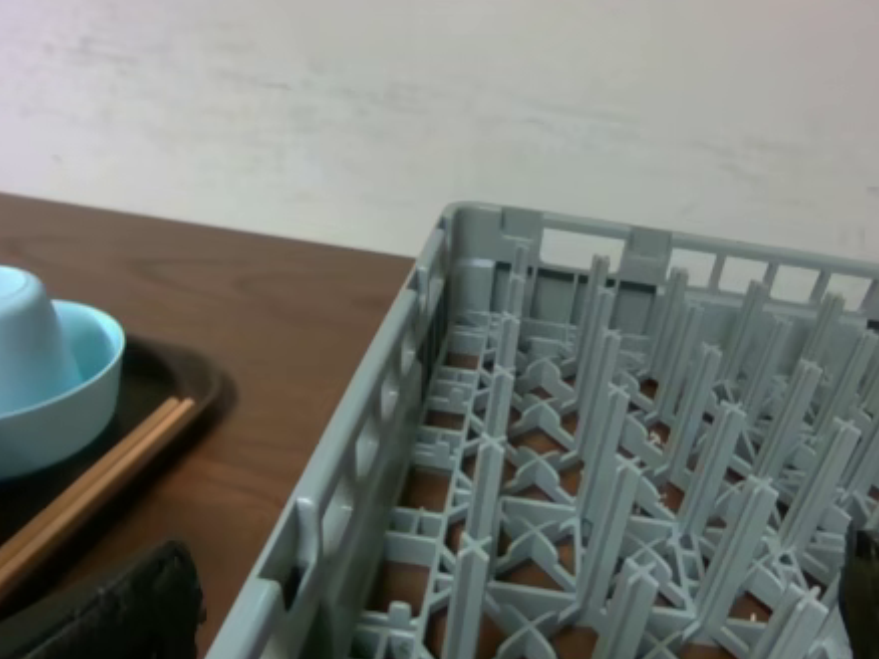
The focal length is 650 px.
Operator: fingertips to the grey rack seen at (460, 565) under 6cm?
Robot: No
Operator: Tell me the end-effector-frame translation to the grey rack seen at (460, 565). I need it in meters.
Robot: Left by 0.016m, down by 0.083m and forward by 0.096m
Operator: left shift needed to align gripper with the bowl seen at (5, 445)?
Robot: Yes
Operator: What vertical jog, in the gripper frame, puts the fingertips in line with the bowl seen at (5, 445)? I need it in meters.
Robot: Down by 0.090m
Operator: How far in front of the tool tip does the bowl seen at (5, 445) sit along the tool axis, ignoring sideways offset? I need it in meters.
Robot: Approx. 0.178m
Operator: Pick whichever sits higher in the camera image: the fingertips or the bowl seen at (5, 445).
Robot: The bowl seen at (5, 445)
